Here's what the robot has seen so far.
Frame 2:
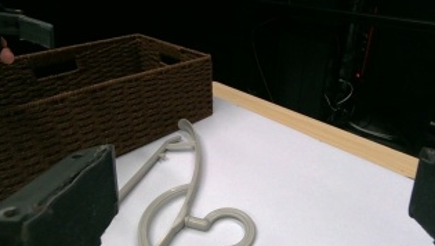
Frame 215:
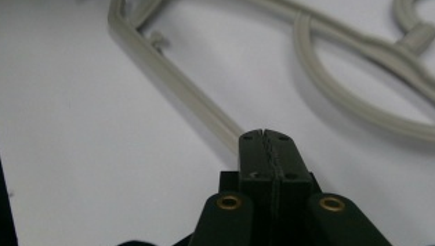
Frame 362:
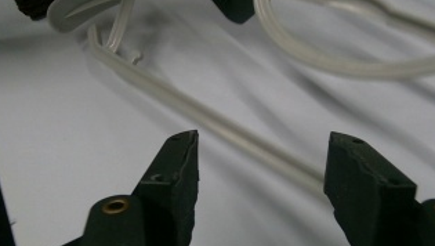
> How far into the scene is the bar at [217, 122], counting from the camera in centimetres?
19.7 centimeters
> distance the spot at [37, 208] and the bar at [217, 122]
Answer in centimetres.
11.8 centimeters
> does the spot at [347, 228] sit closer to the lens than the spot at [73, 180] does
yes
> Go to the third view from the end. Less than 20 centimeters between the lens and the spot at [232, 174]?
no
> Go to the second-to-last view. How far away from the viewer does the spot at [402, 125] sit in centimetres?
14.6 centimeters
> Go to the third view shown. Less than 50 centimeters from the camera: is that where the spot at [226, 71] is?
yes
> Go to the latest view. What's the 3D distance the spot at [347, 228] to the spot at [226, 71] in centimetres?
16.1 centimeters
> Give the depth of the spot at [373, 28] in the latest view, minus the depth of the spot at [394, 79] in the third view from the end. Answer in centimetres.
-138.6 centimeters
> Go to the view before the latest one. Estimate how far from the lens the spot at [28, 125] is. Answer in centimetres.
18.8 centimeters
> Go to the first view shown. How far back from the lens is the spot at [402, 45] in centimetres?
151.2 centimeters
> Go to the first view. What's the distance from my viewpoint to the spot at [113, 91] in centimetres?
44.3 centimeters
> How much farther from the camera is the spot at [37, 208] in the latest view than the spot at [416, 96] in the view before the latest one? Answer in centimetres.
2.4 centimeters
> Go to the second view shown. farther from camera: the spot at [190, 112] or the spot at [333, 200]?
the spot at [190, 112]
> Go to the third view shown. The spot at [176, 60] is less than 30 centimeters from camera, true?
yes
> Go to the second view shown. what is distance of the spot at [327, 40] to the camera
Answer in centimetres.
18.7 centimeters
